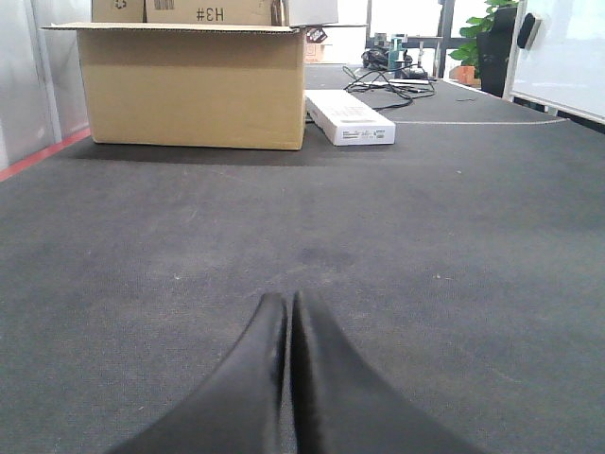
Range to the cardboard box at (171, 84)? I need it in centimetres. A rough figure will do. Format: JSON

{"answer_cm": 96}

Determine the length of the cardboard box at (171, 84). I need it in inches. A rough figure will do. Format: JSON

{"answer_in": 18}

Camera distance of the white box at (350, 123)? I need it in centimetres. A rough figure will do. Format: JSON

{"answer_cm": 106}

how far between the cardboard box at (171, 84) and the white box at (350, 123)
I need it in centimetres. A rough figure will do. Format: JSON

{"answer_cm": 39}

